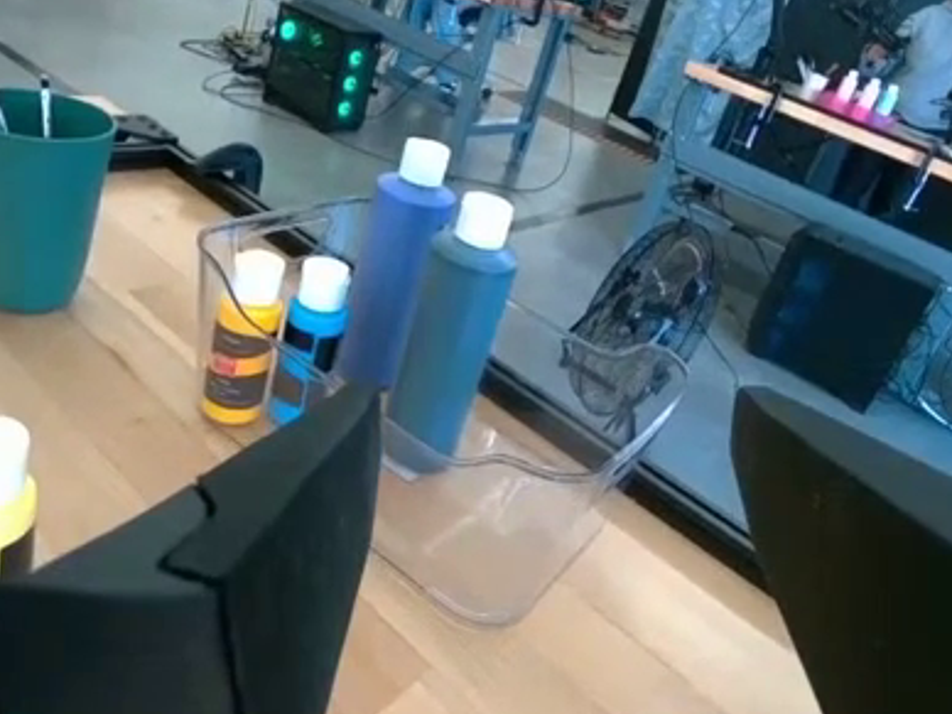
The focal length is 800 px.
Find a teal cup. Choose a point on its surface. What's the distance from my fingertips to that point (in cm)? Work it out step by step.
Where the fingertips would meet: pixel (569, 418), depth ~ 10.9 cm
Teal cup: pixel (33, 192), depth ~ 45.6 cm
Ahead = object depth - fingertip depth = 45.6 - 10.9 = 34.7 cm
Right of the fingertips ~ -27.5 cm
Down from the fingertips ~ -7.0 cm
Distance = sqrt(ahead**2 + right**2 + down**2) = sqrt(34.7**2 + (-27.5)**2 + (-7.0)**2) = 44.8 cm
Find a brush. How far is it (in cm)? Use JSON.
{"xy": [45, 101], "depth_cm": 50.1}
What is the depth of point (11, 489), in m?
0.270
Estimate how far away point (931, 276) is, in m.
2.619
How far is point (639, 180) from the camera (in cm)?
438.7
